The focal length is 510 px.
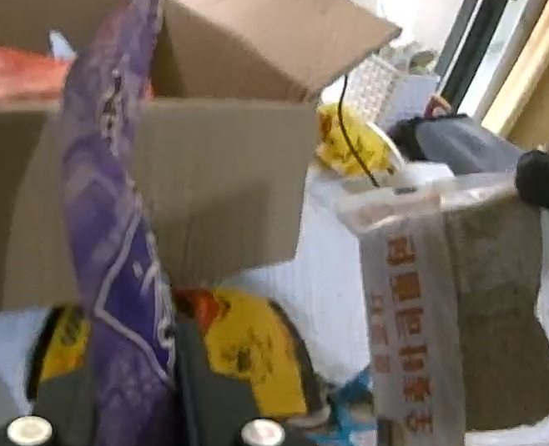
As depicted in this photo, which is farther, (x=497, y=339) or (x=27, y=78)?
(x=27, y=78)

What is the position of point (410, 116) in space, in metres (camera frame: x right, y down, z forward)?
(0.181, -0.135, 0.645)

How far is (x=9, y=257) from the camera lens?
8.82 inches

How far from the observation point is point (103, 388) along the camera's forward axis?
0.263ft

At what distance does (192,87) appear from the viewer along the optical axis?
0.45 m

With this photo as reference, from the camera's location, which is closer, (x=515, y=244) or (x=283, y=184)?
(x=515, y=244)

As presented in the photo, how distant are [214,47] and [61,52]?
0.455 ft

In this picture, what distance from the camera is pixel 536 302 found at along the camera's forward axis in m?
0.20

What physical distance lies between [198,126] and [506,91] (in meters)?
0.96

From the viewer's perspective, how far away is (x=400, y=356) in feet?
0.70

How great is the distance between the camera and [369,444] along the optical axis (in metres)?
0.26

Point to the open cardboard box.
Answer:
[62, 187]

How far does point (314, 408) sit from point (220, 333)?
7.4 centimetres

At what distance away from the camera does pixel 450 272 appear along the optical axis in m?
0.21

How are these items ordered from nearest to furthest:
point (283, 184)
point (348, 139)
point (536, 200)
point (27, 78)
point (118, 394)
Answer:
point (118, 394) < point (536, 200) < point (27, 78) < point (283, 184) < point (348, 139)

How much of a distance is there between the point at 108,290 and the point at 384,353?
6.39 inches

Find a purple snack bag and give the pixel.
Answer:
[113, 171]

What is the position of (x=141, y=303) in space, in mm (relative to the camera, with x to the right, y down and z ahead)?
(-24, 15, 90)

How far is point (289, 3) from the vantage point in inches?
16.90

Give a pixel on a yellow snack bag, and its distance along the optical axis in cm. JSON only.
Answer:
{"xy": [246, 346], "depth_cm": 29.9}
